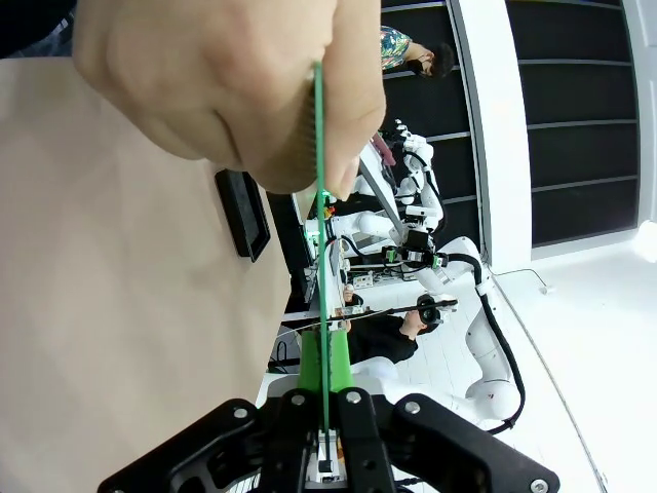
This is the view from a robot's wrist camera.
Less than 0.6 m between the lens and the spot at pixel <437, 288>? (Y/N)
N.
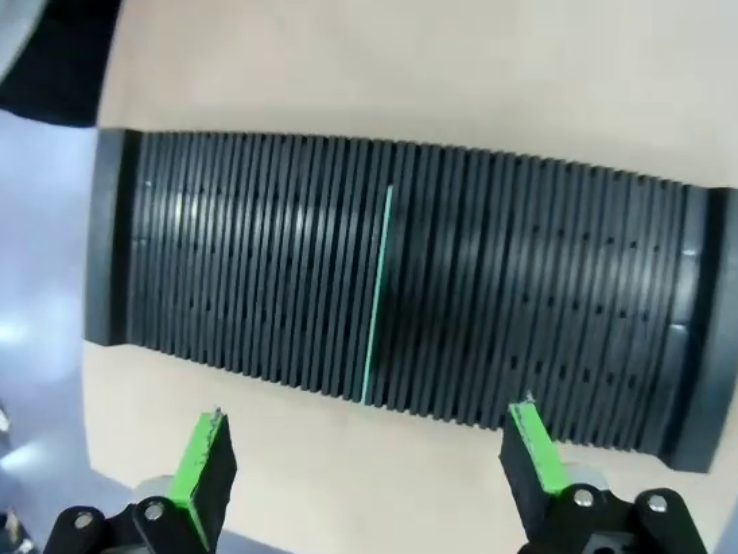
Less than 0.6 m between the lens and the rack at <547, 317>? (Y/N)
Y.
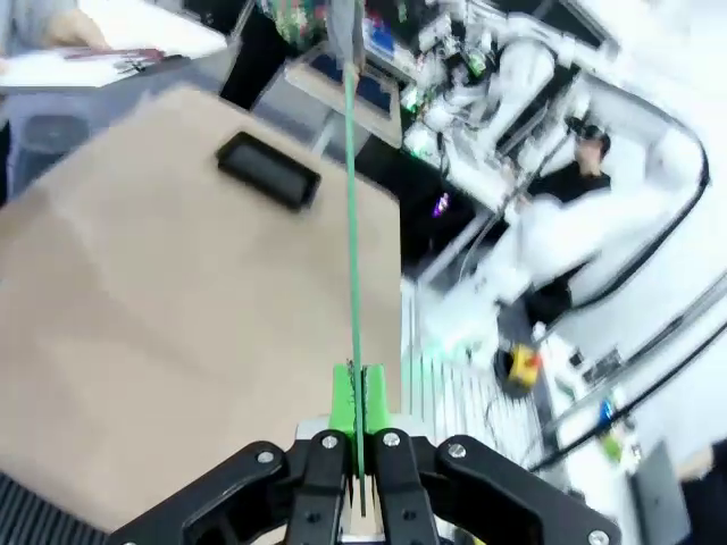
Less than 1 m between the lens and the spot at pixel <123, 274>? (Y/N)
Y.
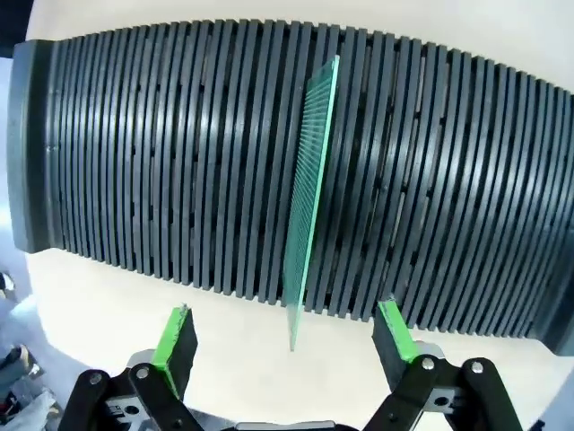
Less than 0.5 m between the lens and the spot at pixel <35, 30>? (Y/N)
Y.
